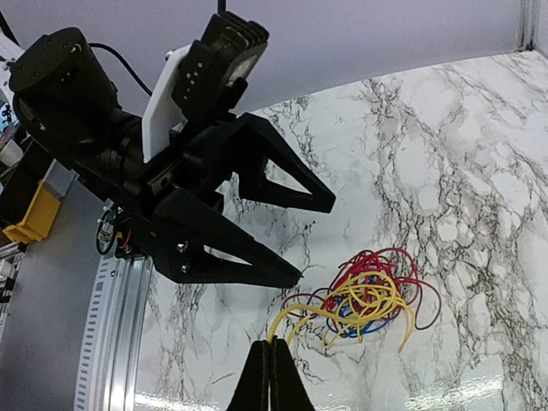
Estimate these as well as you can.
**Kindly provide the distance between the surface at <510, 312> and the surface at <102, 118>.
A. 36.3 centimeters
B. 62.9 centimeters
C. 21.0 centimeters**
A

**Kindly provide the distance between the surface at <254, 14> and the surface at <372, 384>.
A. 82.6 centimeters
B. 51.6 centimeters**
B

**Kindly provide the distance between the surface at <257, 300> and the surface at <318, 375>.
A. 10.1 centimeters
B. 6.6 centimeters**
A

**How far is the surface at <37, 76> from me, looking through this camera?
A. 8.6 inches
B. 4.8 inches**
B

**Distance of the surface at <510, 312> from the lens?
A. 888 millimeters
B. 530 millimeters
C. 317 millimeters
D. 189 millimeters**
D

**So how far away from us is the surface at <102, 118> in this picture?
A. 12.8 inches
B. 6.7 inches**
B

